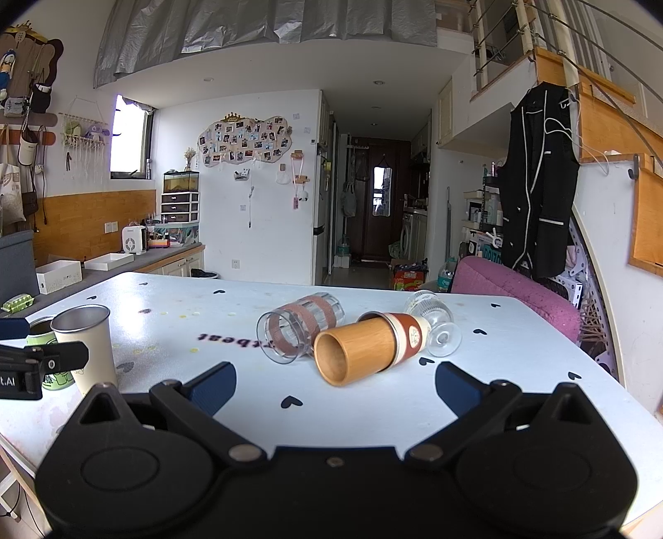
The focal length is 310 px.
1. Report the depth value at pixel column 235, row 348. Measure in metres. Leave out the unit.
0.44
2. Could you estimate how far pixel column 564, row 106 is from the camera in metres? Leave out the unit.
0.60
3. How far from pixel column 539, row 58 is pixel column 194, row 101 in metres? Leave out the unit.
2.79
